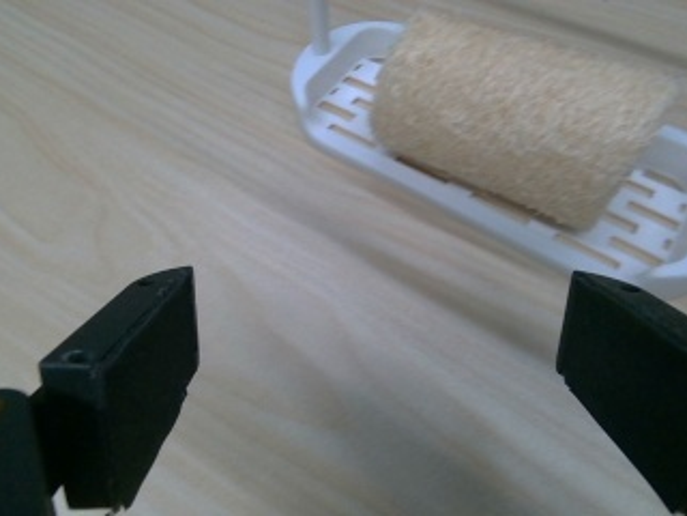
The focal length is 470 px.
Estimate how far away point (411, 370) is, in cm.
14.1
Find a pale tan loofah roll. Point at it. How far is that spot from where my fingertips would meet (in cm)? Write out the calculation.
Where the fingertips would meet: pixel (368, 285), depth ≈ 11.2 cm
Pale tan loofah roll: pixel (520, 112), depth ≈ 13.4 cm
Ahead = object depth − fingertip depth = 13.4 − 11.2 = 2.2 cm
Right of the fingertips ≈ 4.6 cm
Down from the fingertips ≈ -4.8 cm
Straight-line distance = √(ahead² + right² + down²) = √(2.2² + 4.6² + (-4.8)²) = 7.0 cm
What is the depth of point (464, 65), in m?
0.14
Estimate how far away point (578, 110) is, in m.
0.13
